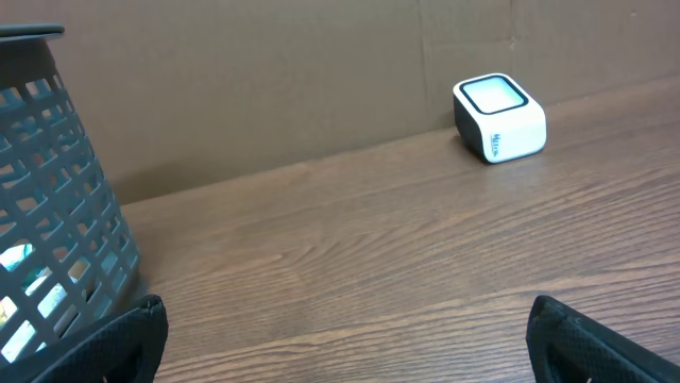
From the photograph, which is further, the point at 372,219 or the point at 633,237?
the point at 372,219

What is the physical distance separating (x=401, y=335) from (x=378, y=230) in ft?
0.479

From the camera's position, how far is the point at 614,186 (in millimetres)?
378

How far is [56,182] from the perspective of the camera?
298mm

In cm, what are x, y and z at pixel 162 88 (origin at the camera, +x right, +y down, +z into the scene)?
(-30.5, -17.7, 58.4)

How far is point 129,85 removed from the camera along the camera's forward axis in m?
0.581

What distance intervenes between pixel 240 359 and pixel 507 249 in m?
0.265

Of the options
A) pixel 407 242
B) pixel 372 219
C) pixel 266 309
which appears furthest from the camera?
pixel 372 219

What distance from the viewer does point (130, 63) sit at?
563mm

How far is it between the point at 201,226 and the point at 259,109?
22.6 cm

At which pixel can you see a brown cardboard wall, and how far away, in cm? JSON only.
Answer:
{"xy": [318, 76], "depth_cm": 58.0}

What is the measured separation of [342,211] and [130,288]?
262 mm

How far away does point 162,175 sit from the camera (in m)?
0.661

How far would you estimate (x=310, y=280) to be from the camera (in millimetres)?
360

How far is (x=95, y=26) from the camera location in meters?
0.536

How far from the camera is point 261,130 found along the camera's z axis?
0.623 metres

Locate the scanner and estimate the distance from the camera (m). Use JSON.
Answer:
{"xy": [499, 118], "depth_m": 0.455}

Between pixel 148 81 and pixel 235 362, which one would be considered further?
pixel 148 81

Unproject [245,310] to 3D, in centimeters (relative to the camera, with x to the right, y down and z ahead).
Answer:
(-9.5, 11.7, 34.3)
